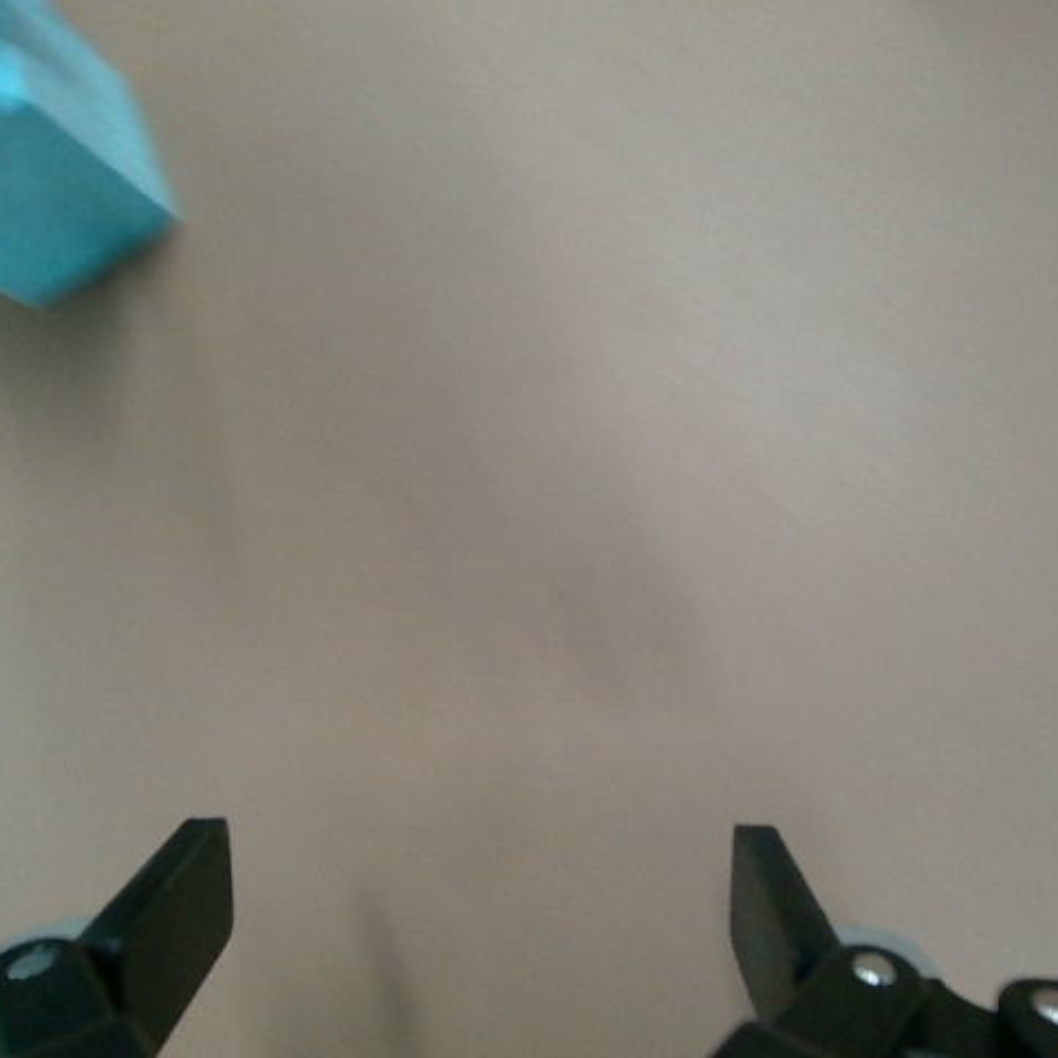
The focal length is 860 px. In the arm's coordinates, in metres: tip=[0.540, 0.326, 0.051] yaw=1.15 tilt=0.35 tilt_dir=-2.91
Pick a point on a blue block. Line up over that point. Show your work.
Blue block: at (1, 155)
Spot straight below the gripper: (548, 800)
Gap right in the picture ≈ -0.147 m
Gap up in the picture ≈ 0.176 m
Picture right, in the arm's axes = (cos(yaw), sin(yaw)) = (cos(1.15), sin(1.15)) = (0.408, 0.913)
Picture up, in the arm's axes = (-sin(yaw), cos(yaw)) = (-0.913, 0.408)
Move = gap right * picture right + gap up * picture up = -0.147 * (0.408, 0.913) + 0.176 * (-0.913, 0.408) = (-0.221, -0.062) m
Target = tip + move = (0.540, 0.326) + (-0.221, -0.062) = (0.319, 0.264) m
Length of the move = sqrt((-0.221)^2 + (-0.062)^2) = 0.230 m
Lined up before the move (within 0.02 m)? 0.230 >= 0.02, so no
